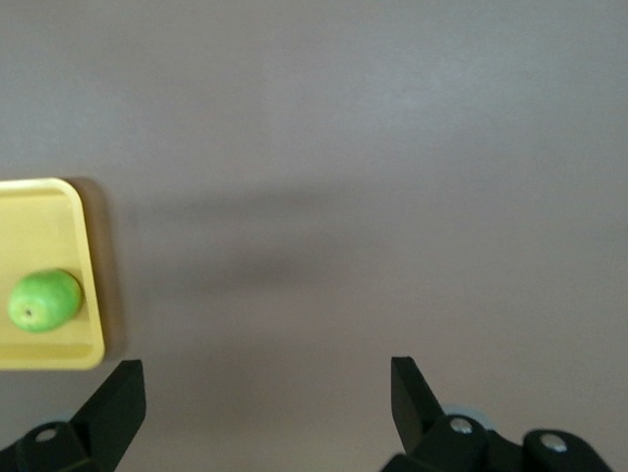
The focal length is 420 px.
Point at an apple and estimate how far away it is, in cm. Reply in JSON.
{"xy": [46, 298], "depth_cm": 52.8}
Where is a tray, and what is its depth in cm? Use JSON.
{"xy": [12, 230], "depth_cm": 57.7}
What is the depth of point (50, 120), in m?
0.547
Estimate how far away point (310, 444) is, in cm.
58.4
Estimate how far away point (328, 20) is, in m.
0.480
